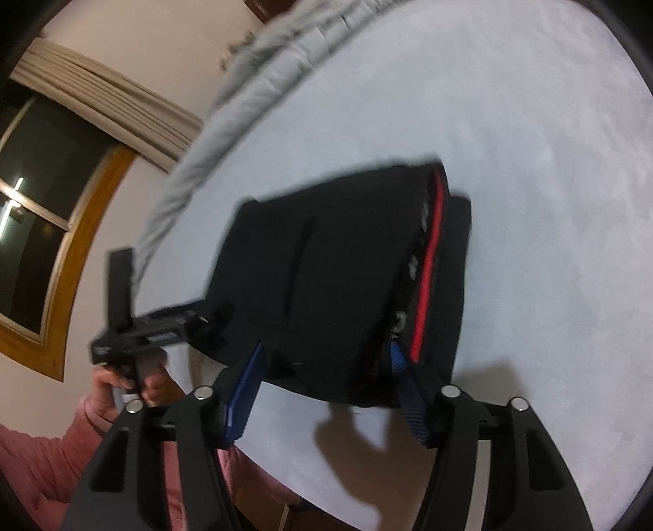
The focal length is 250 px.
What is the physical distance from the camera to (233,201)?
19.48 inches

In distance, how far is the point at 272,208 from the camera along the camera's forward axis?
10.38 inches

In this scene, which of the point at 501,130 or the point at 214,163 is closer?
the point at 501,130

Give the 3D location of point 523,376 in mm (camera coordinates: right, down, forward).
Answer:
(128, 64, 113)

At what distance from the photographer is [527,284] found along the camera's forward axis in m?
0.132

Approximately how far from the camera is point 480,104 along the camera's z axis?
204 mm

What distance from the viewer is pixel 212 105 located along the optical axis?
83.3 centimetres

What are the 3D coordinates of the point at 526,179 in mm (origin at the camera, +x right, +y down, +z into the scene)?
(173, -84, 151)

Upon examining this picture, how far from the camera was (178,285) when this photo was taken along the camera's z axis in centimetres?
51.8

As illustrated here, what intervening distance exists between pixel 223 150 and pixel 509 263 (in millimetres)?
799

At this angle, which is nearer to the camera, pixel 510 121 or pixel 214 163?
pixel 510 121

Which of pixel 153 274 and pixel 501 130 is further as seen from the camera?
pixel 153 274

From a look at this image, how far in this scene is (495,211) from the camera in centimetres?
16.4

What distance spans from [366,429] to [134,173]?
1505 millimetres

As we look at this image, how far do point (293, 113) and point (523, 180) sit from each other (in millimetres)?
553

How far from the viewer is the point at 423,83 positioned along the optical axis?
0.927 ft

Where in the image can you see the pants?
(338,278)

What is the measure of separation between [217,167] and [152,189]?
2.326 ft
